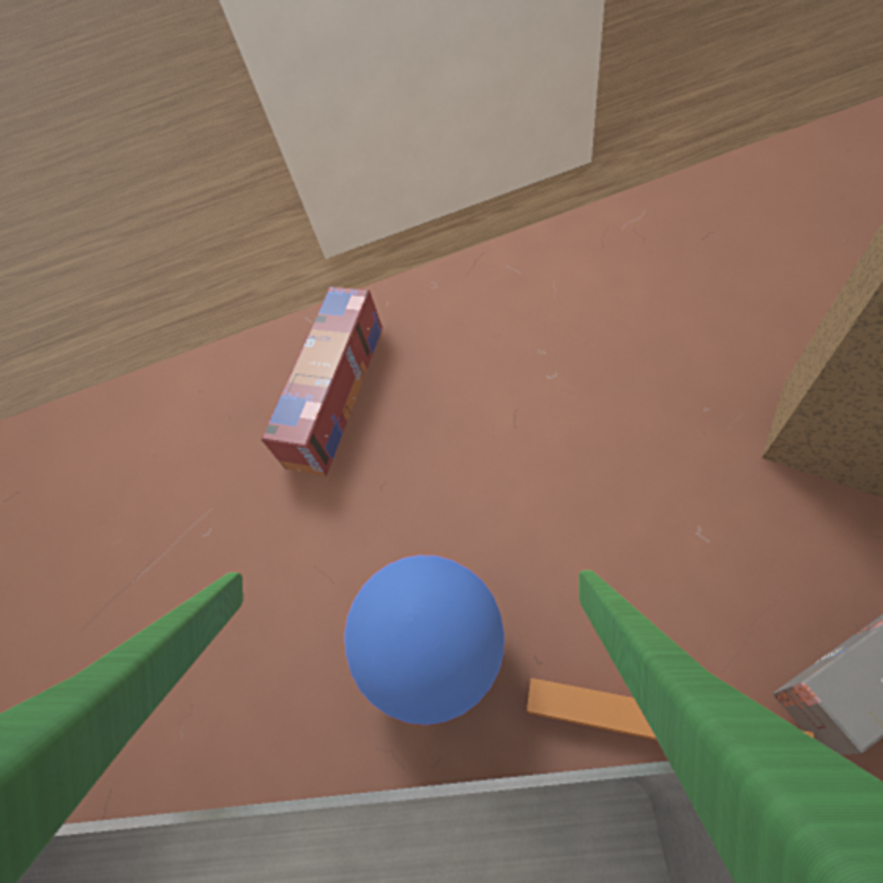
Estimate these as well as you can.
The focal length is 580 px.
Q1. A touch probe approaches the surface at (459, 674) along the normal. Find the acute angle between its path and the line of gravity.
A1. Approximately 50°

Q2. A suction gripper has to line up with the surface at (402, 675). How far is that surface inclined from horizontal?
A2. Approximately 37°

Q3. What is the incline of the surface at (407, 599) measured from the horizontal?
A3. Approximately 11°

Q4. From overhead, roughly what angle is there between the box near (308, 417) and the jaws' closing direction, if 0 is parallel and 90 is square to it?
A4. Approximately 76°

